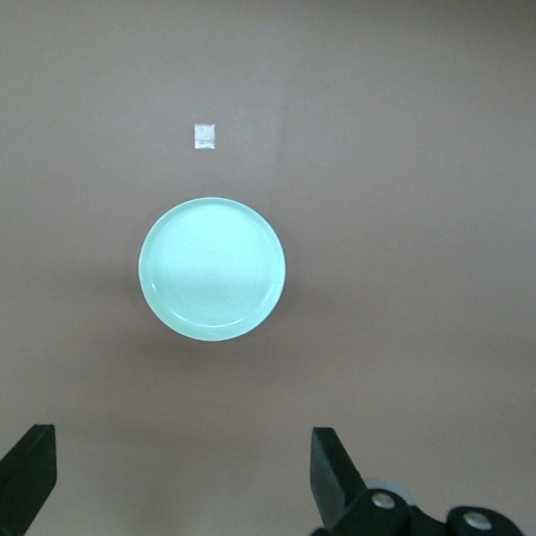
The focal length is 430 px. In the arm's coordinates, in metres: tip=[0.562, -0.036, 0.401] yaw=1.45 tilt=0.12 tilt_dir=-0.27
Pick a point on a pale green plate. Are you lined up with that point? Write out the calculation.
Pale green plate: pixel (212, 261)
Going straight down, the gripper lands at: (209, 257)
Gap right in the image ≈ 0.004 m
Gap up in the image ≈ -0.006 m
Image right, in the arm's axes = (cos(yaw), sin(yaw)) = (cos(1.45), sin(1.45)) = (0.121, 0.993)
Image up, in the arm's axes = (-sin(yaw), cos(yaw)) = (-0.993, 0.121)
Move = gap right · image right + gap up · image up = 0.004 · (0.121, 0.993) + (-0.006) · (-0.993, 0.121) = (0.006, 0.003) m
Target = tip + move = (0.562, -0.036) + (0.006, 0.003) = (0.568, -0.033) m
Distance to move = √(0.006² + 0.003²) = 0.007 m
Lined up (within 0.02 m)? 0.007 < 0.02, so yes
